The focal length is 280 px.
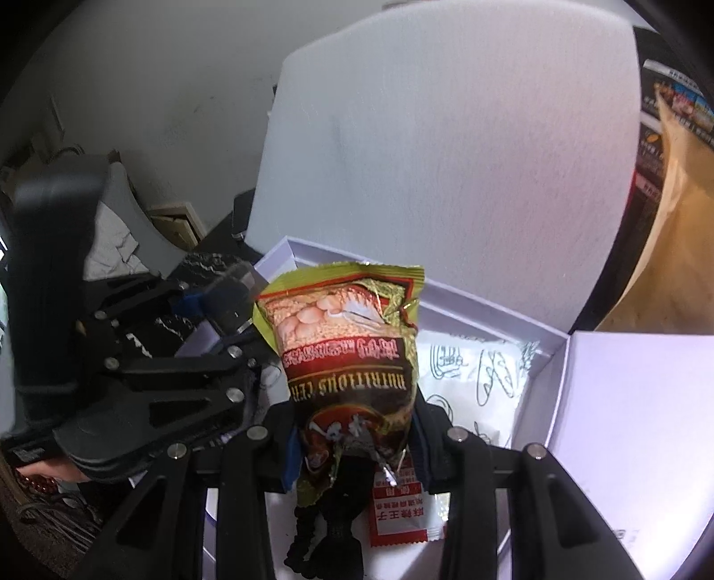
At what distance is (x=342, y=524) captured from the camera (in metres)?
0.121

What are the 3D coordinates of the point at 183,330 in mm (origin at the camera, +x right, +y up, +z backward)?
(-185, -25, -255)

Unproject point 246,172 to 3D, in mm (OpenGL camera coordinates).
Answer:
(-250, 308, -540)

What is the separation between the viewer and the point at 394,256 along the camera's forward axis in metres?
0.208

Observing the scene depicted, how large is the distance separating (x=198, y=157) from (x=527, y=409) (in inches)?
31.40

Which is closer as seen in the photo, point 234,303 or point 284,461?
point 284,461

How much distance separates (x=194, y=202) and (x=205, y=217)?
66 mm

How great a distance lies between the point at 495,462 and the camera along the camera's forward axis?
66 mm

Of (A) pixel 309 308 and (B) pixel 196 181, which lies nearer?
(A) pixel 309 308

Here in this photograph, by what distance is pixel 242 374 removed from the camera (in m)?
0.106

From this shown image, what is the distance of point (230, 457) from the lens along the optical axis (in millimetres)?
64

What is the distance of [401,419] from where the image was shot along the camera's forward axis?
3.50 inches

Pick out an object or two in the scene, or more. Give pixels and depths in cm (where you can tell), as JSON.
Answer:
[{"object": "dark tassel", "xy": [321, 536], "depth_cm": 12.3}, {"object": "white printed pouch", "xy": [472, 370]}, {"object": "red sachet", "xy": [401, 512], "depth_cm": 12.3}]

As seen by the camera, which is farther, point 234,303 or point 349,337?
point 234,303

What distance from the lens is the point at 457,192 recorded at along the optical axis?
0.514 feet

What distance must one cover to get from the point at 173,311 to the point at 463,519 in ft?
0.547

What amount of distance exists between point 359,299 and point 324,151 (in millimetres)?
181

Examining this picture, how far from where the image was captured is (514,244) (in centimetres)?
14.7
